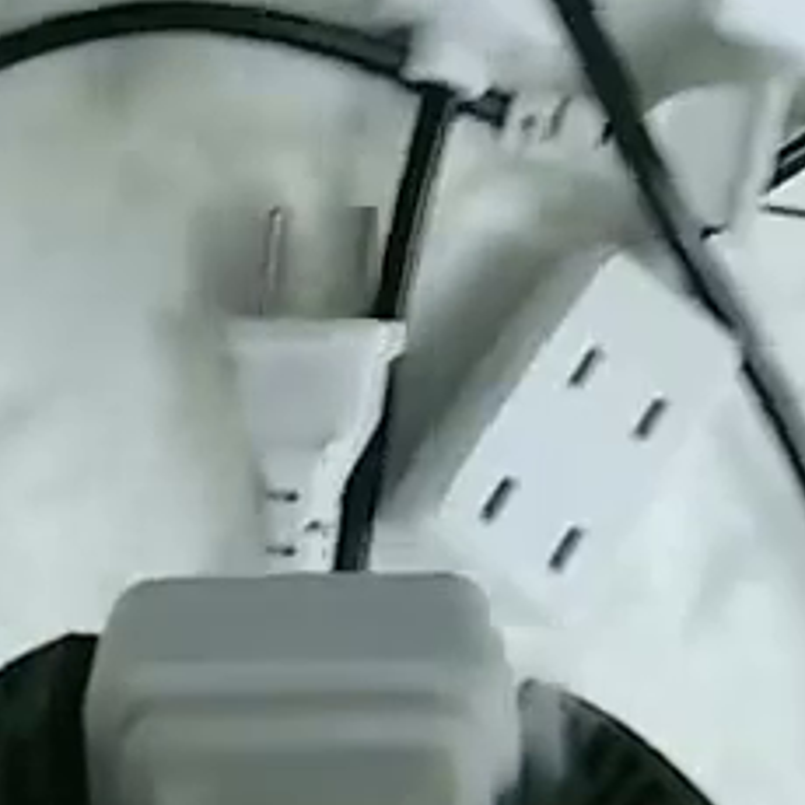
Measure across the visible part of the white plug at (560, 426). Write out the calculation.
Real size ~ 2.9 cm
Edge pixels: (480, 365), (653, 497)
Apparent size = sqrt((653 - 480)**2 + (497 - 365)**2) = 218 px
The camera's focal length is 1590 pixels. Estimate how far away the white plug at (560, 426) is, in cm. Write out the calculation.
Distance from the camera = focal length * real size / apparent size = 1590 * 2.9 / 218 = 21.2 cm
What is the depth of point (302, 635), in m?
0.121
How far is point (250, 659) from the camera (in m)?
0.119
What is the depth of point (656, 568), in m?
0.237
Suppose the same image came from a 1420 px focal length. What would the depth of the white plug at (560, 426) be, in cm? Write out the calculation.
Distance from the camera = focal length * real size / apparent size = 1420 * 2.9 / 218 = 18.9 cm
